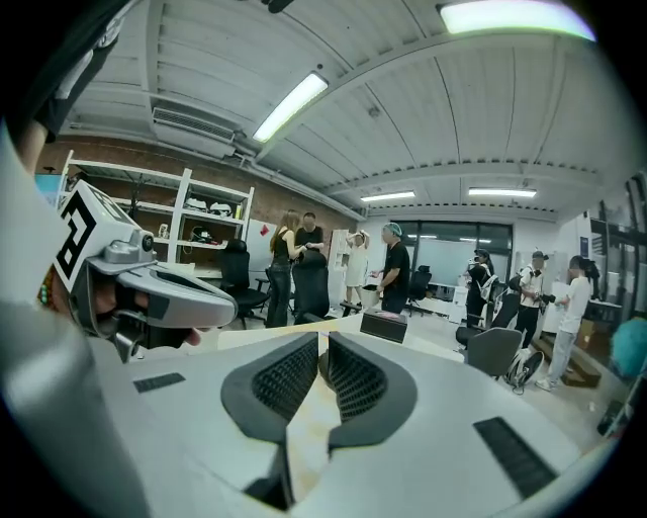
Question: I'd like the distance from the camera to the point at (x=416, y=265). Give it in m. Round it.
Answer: The depth is 4.0 meters.

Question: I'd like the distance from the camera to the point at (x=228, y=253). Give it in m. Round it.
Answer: The depth is 1.9 meters.

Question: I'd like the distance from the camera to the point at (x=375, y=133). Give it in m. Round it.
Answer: The depth is 1.7 meters.

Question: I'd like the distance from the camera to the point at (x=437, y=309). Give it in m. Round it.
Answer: The depth is 3.3 meters.

